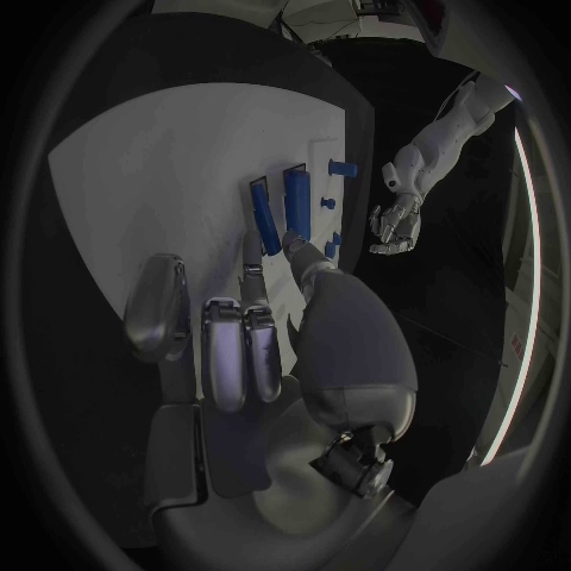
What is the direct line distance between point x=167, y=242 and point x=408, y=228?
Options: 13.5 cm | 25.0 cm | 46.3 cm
46.3 cm
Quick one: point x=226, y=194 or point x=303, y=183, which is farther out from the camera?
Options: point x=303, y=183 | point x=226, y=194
point x=303, y=183
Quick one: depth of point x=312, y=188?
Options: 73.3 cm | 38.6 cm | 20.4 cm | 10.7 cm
20.4 cm
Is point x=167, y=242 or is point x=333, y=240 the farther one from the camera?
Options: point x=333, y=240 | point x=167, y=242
point x=333, y=240
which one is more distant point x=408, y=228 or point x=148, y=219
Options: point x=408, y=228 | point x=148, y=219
point x=408, y=228
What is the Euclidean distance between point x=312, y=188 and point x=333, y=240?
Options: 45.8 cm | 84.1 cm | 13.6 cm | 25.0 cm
13.6 cm
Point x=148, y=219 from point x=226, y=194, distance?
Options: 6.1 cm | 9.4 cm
6.1 cm
